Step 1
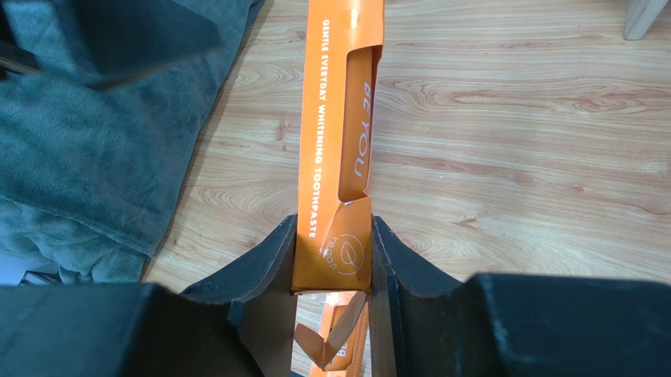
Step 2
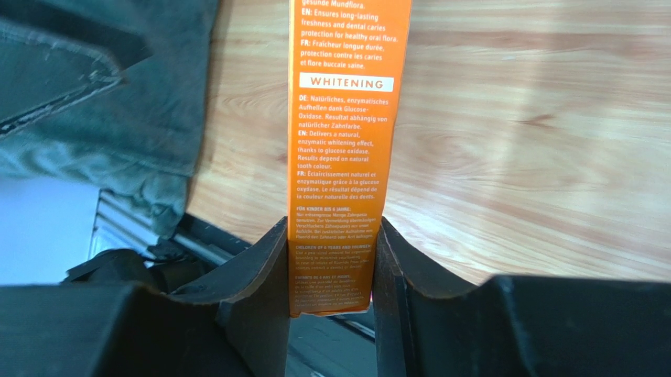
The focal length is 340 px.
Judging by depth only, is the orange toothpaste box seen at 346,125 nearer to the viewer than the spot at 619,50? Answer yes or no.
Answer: Yes.
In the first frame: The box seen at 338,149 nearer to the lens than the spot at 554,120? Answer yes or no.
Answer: Yes.
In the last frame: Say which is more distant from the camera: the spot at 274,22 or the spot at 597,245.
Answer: The spot at 274,22.
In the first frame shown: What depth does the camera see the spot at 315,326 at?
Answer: 14.7 inches.
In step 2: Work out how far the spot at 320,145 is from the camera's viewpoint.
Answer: 4.0 inches.
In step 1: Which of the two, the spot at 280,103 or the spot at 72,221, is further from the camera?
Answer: The spot at 280,103.
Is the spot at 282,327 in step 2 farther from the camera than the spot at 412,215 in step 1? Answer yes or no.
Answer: No.
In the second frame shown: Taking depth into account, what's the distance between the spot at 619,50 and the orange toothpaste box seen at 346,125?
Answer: 10.5 inches.
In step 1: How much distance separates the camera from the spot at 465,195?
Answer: 14.6 inches.
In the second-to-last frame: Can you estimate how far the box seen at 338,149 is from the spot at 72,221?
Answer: 16.6 inches.
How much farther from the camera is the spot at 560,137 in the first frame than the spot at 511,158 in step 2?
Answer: 3.1 inches.
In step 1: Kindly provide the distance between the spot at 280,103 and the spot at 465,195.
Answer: 11.8 inches.
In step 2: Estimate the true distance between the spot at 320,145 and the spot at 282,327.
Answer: 2.4 inches.
